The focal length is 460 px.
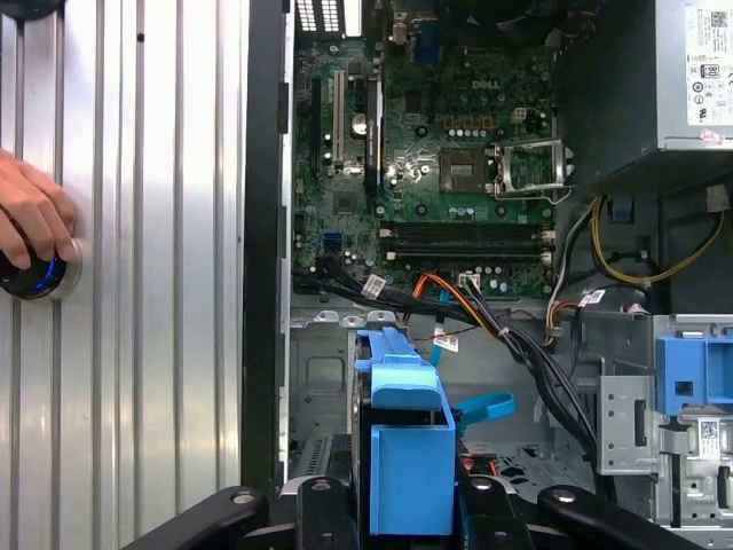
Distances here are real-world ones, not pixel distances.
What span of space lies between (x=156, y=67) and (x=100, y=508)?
17.21 inches

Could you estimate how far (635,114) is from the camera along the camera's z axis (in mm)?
311

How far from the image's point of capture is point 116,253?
1.456ft

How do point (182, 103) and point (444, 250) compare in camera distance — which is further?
point (182, 103)

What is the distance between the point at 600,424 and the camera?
278 mm

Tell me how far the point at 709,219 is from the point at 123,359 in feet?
1.770

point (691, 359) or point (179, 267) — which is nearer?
point (691, 359)

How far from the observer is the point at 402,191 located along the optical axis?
42.8 cm

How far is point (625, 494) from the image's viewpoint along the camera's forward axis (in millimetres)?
304

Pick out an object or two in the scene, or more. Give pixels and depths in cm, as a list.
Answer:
- cage floor (328,377): 43.6 cm
- blue carrier (407,460): 10.8 cm

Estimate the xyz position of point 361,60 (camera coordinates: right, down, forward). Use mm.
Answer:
(-2, -210, 432)

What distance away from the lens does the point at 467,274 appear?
404 mm

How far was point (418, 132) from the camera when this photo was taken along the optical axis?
0.429 m

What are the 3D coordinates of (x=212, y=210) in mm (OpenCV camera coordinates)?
(-149, -69, 446)

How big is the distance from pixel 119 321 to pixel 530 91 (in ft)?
1.493

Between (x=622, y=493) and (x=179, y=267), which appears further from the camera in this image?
(x=179, y=267)

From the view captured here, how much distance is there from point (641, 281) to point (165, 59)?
1.616 feet

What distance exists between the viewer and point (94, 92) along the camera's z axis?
450 millimetres
